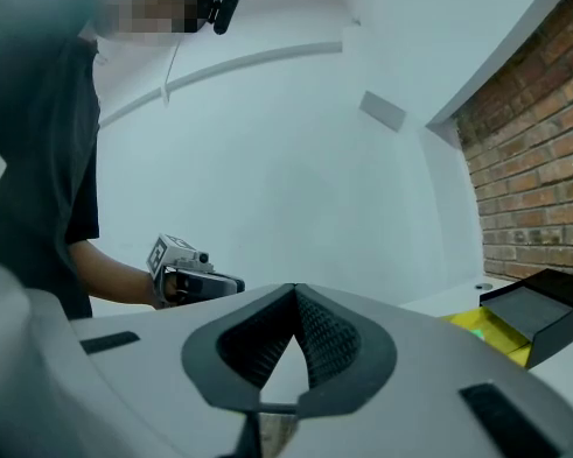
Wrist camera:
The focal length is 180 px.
How far off is the spot at pixel (x=337, y=332) from whoever took this picture? Estimated at 75 mm.
camera distance: the spot at pixel (x=263, y=42) less than the spot at pixel (x=455, y=259)? No
Range to the spot at pixel (x=416, y=181)? Looks like 646 mm.
